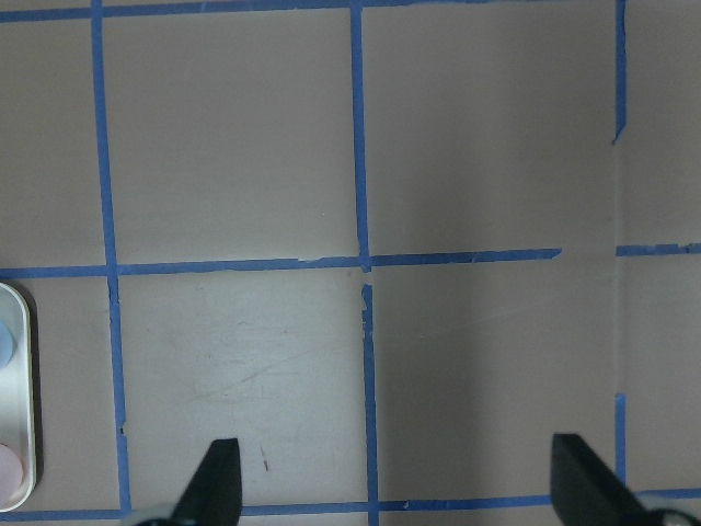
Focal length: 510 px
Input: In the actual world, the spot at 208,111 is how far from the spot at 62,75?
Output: 0.14 m
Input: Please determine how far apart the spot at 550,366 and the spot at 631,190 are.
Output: 0.18 m
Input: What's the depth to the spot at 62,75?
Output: 0.47 m
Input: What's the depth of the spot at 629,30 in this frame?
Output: 0.47 m
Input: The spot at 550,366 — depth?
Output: 0.49 m
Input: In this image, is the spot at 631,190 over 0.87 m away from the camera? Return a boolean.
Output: false
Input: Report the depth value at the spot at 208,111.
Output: 0.47 m
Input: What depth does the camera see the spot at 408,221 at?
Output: 0.48 m
